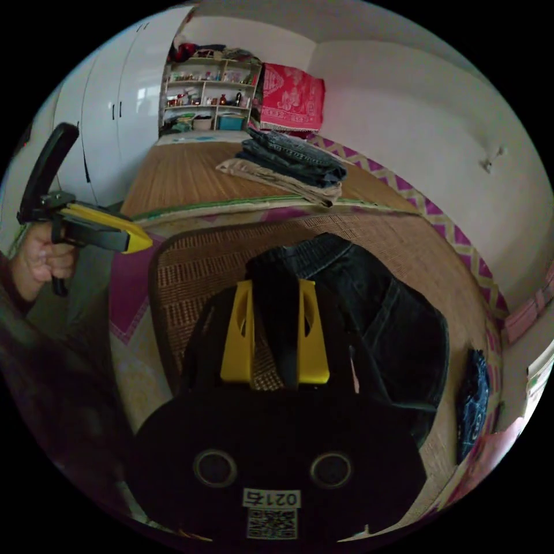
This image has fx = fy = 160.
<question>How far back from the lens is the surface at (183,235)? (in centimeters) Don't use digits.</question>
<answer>thirty-four centimetres</answer>
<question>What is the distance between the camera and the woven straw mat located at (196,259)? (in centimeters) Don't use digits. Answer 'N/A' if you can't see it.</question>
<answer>thirty-two centimetres</answer>
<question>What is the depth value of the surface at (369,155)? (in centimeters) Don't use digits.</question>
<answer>one hundred seventy-six centimetres</answer>
